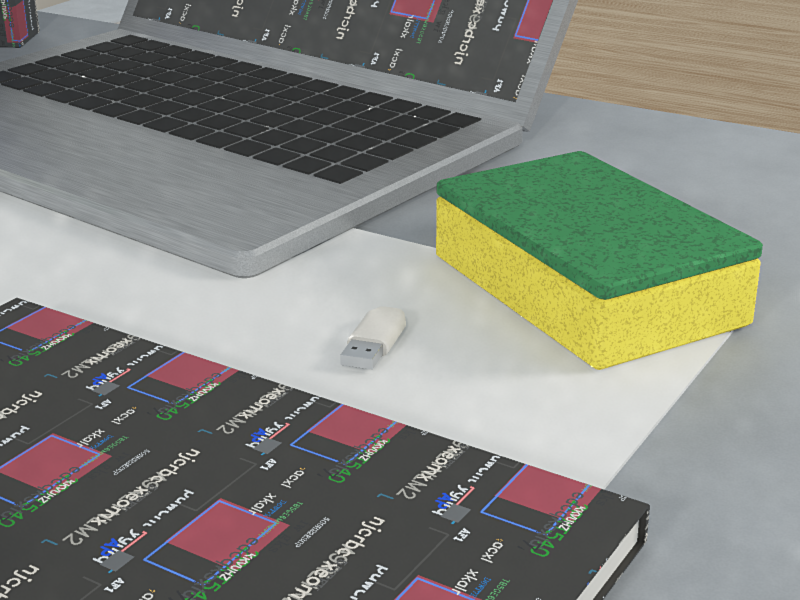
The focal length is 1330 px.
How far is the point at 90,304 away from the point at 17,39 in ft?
1.267

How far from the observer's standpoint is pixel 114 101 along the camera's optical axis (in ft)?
2.310

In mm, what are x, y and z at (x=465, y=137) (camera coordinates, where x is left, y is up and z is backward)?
(-32, 80, -651)

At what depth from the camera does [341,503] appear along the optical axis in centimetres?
37.4

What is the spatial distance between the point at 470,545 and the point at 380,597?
32mm

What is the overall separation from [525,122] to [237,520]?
355 mm

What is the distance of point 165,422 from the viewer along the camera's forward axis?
1.354 ft

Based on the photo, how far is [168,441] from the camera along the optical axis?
40.3 cm

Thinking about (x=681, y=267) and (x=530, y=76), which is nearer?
(x=681, y=267)

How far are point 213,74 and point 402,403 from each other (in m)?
0.352

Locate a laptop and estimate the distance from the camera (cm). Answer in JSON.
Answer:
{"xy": [270, 116], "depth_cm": 67.8}

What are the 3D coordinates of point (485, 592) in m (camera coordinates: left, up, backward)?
(-0.022, -0.075, -0.339)

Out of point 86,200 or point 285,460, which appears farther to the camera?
point 86,200

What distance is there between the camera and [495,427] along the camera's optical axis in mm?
435

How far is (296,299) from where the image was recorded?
0.520 metres

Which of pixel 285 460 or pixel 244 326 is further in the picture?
pixel 244 326

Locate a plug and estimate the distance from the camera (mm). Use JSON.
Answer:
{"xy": [373, 337], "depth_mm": 476}

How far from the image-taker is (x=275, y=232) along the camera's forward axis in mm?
548

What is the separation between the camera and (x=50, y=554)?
353mm
